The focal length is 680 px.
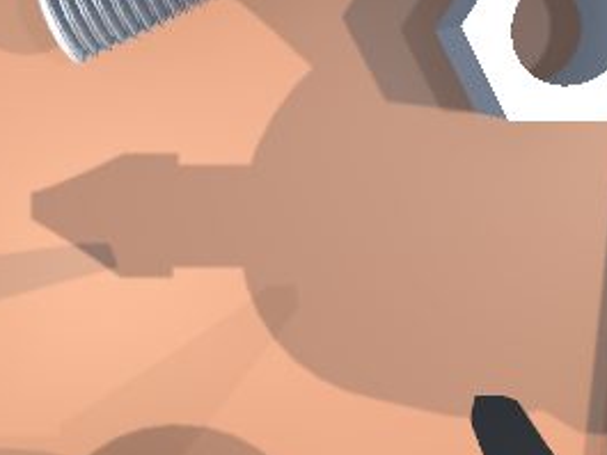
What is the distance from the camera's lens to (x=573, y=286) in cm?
18.0

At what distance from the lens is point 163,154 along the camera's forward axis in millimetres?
163

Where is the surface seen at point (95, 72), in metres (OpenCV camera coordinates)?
(-0.050, -0.038, 0.156)

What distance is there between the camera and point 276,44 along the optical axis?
0.159 meters

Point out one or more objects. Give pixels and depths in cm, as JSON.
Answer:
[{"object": "nut", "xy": [603, 3], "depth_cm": 15.2}]

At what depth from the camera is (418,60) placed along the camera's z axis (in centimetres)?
16.3

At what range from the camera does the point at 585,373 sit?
186 millimetres

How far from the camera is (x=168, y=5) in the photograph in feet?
0.448

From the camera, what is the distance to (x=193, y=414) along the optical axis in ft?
0.590

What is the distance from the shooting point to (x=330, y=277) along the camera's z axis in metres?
0.174
